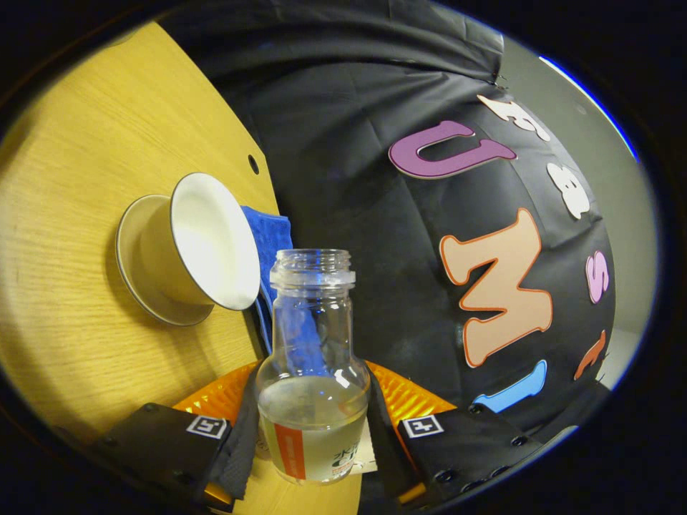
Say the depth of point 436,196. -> 0.522 m
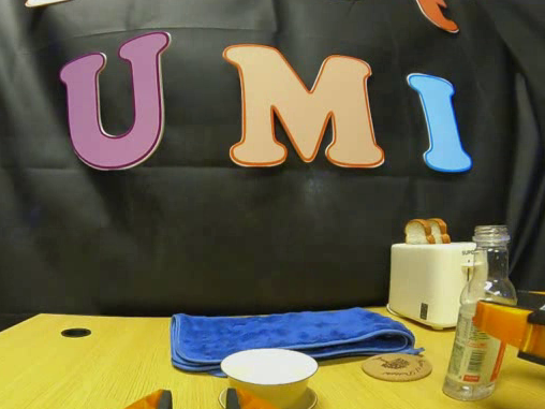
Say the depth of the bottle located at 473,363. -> 0.253 m
